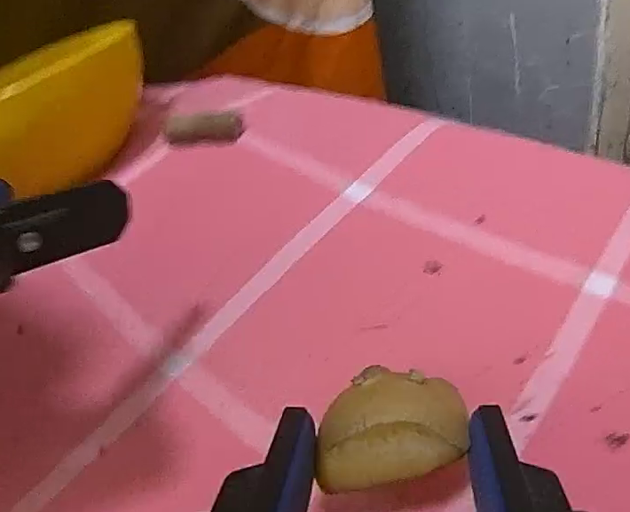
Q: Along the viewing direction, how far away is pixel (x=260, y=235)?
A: approx. 0.216 meters
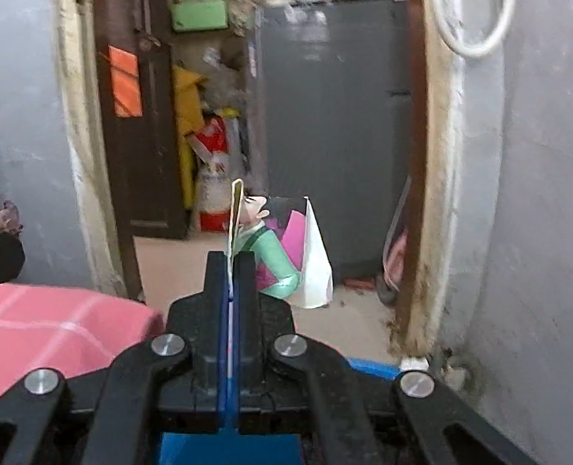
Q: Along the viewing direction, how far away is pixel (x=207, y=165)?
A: approx. 1.597 meters
